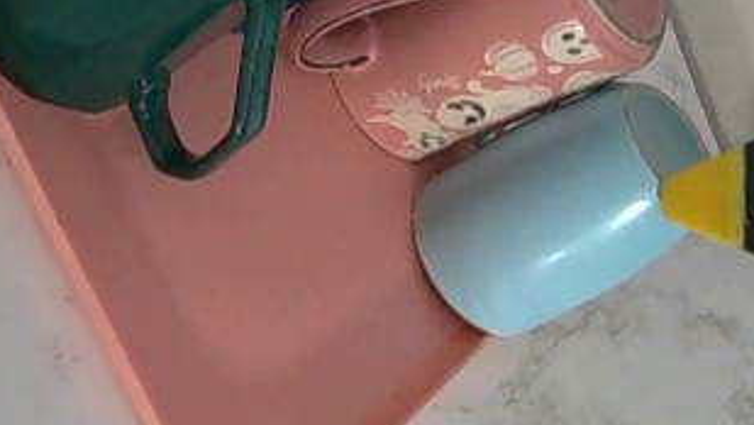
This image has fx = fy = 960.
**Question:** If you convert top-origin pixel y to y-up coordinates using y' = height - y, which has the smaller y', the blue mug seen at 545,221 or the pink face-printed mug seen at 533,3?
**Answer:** The blue mug.

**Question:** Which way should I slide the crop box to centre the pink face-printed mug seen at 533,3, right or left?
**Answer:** Right.

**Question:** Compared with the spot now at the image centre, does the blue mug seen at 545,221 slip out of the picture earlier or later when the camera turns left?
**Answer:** Earlier.

